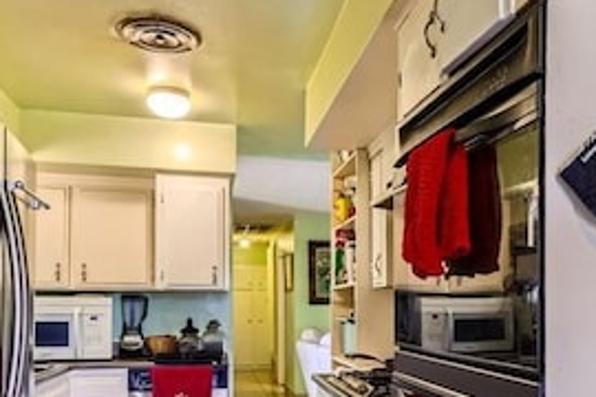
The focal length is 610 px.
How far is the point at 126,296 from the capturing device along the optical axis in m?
4.34

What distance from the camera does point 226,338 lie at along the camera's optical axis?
13.9 ft

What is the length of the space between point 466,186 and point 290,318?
7072mm

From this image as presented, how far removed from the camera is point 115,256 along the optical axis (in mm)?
4218

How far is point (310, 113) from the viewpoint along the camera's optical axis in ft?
10.7

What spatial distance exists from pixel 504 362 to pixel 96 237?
3.55m

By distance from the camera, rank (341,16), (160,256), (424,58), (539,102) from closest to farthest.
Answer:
(539,102) → (424,58) → (341,16) → (160,256)

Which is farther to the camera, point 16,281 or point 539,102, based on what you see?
point 16,281

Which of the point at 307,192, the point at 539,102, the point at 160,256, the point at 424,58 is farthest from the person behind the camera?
the point at 307,192

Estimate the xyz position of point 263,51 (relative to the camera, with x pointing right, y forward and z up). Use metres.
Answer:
(-0.15, 3.03, 0.66)

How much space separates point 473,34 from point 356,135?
5.86 ft

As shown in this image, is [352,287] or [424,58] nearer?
[424,58]

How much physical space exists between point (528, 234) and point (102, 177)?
366cm

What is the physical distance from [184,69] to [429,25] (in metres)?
1.93

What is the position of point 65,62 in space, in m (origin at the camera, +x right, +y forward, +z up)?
(-1.13, 3.28, 0.64)

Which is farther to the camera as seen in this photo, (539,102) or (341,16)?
(341,16)

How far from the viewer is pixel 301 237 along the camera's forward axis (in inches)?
302

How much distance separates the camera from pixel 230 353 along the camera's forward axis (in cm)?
416

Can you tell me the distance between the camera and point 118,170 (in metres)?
4.21

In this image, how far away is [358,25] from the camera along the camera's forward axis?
7.39 feet

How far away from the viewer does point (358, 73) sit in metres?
2.38

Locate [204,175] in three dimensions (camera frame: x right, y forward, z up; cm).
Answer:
(-62, 426, 13)

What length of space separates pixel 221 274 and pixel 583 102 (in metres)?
3.28
